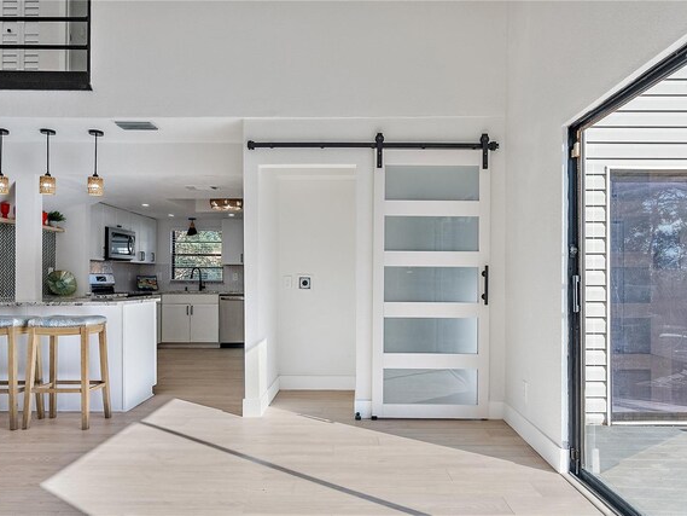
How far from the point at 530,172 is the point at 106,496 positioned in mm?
3178

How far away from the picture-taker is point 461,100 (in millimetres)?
3933

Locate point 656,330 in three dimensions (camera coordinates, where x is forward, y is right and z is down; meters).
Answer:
(2.28, 1.43, 0.33)

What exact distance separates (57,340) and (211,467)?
2.00m

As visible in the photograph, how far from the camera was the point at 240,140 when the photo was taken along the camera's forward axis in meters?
4.82

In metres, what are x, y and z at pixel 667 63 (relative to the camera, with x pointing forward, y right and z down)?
(2.05, 1.33, -0.80)

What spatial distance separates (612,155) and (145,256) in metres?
7.53

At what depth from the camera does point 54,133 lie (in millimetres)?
4501

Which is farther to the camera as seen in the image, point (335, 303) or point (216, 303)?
point (216, 303)

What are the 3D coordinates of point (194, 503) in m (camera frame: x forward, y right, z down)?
(2.49, -0.74, 1.21)

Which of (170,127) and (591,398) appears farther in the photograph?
(170,127)

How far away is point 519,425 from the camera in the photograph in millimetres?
3576

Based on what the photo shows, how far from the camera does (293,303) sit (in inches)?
195

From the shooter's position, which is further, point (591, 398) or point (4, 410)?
point (4, 410)

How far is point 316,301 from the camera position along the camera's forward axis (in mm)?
4956

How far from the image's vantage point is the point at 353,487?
2.67 m

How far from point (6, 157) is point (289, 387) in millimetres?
3507

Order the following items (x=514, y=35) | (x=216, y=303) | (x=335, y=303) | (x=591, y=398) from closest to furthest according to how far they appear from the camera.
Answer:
(x=591, y=398), (x=514, y=35), (x=335, y=303), (x=216, y=303)

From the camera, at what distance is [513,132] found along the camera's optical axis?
12.4 feet

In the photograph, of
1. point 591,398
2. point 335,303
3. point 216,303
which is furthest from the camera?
point 216,303

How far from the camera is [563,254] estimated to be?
290 centimetres

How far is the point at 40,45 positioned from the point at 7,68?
1.43 feet

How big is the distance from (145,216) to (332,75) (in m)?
5.66
